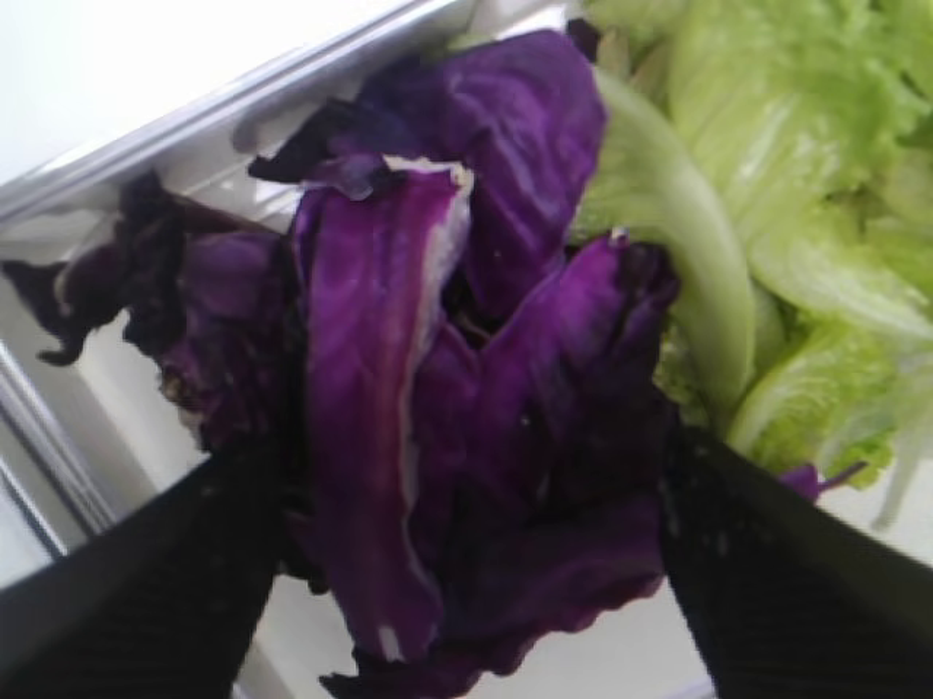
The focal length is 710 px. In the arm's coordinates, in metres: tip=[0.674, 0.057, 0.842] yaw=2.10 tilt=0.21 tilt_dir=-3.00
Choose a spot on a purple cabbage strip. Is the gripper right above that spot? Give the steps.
Purple cabbage strip: at (387, 248)
Where the gripper would land: (467, 452)
Error right in the image ≈ -0.013 m
Error up in the image ≈ 0.039 m
Image right, in the arm's axes = (cos(yaw), sin(yaw)) = (cos(2.10), sin(2.10)) = (-0.505, 0.863)
Image up, in the arm's axes = (-sin(yaw), cos(yaw)) = (-0.863, -0.505)
Move = error right × image right + error up × image up = -0.013 × (-0.505, 0.863) + 0.039 × (-0.863, -0.505) = (-0.027, -0.031) m
Target = tip + move = (0.674, 0.057) + (-0.027, -0.031) = (0.647, 0.026) m
Length of the move = √((-0.027)² + (-0.031)²) = 0.041 m
Lined up (within 0.02 m)? 0.041 ≥ 0.02, so no
